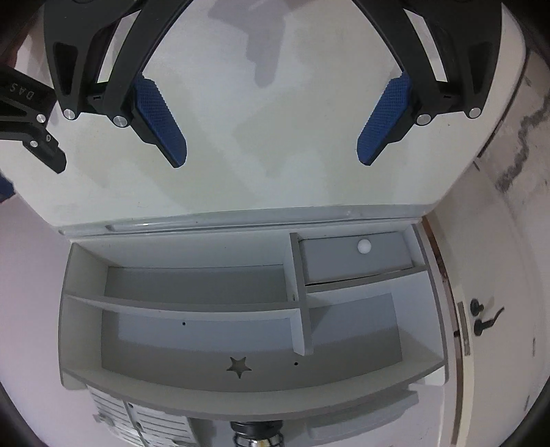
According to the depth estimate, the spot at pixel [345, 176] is 9.1 inches from the camera.
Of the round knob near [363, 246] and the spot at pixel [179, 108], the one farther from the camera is the round knob near [363, 246].
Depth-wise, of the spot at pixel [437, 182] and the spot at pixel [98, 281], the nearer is the spot at pixel [437, 182].
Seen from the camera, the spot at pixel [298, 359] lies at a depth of 13.4 inches.
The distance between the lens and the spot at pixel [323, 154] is 8.0 inches.
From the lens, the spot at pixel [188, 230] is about 11.6 inches away.
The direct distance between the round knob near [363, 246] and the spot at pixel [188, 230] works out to 11.0 inches.
